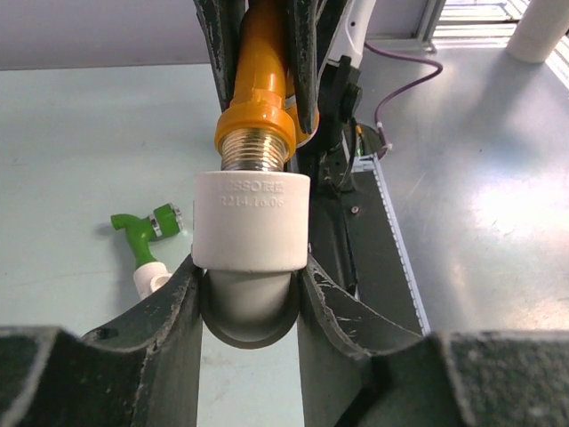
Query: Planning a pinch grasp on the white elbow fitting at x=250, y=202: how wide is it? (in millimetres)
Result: Approx. 36 millimetres
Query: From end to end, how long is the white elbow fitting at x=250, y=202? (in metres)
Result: Approx. 0.056 metres
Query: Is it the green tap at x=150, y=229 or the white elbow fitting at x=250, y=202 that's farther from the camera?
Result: The green tap
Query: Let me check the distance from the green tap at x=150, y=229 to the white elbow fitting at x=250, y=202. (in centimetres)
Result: Approx. 37.4 centimetres
